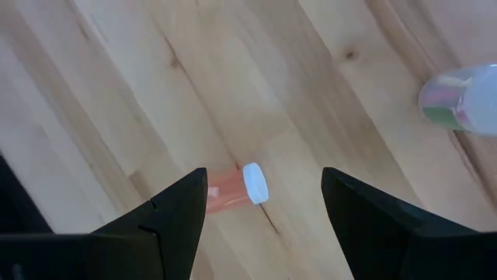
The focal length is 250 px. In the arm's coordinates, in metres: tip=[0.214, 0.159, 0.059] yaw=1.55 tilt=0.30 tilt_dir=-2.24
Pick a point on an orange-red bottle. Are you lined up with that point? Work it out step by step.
Orange-red bottle: at (231, 189)
Spot straight below the gripper: (286, 147)
Offset right in the picture ≈ -0.037 m
Offset up in the picture ≈ -0.032 m
Picture right, in the arm's axes = (cos(yaw), sin(yaw)) = (cos(1.55), sin(1.55)) = (0.021, 1.000)
Picture up, in the arm's axes = (-sin(yaw), cos(yaw)) = (-1.000, 0.021)
Move = offset right × picture right + offset up × picture up = -0.037 × (0.021, 1.000) + (-0.032) × (-1.000, 0.021) = (0.031, -0.038) m
Goal = tip + move = (0.214, 0.159) + (0.031, -0.038) = (0.245, 0.121) m
Distance to move = √(0.031² + (-0.038)²) = 0.049 m
Lined up (within 0.02 m)? 0.049 ≥ 0.02, so no
